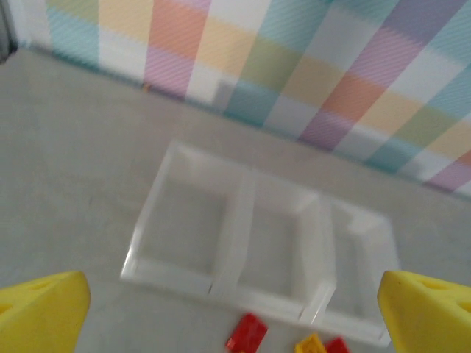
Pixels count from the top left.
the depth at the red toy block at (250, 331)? 351 millimeters
